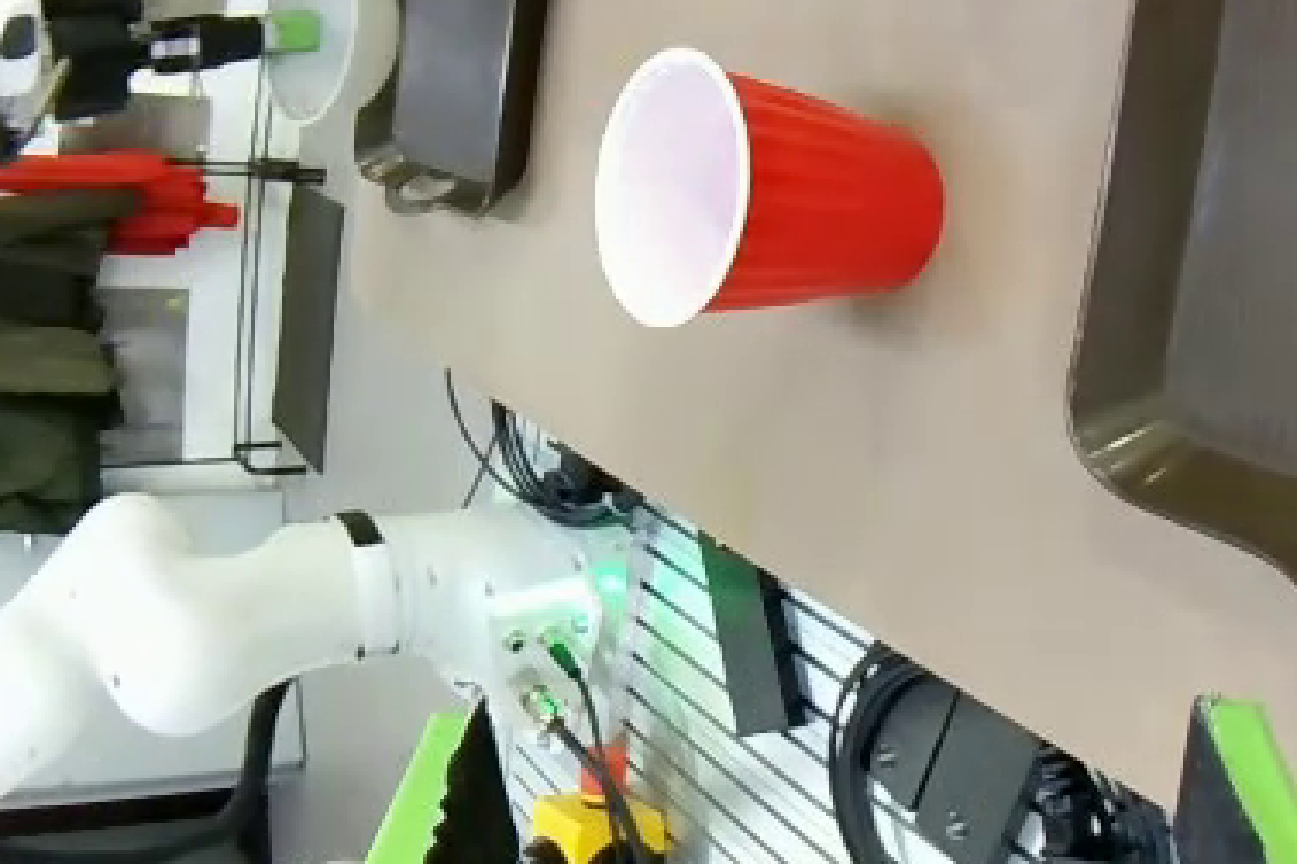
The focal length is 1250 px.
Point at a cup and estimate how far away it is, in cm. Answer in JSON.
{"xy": [744, 191], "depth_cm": 39.7}
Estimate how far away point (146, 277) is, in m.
3.600
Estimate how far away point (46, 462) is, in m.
3.526
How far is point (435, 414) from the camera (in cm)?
305.0
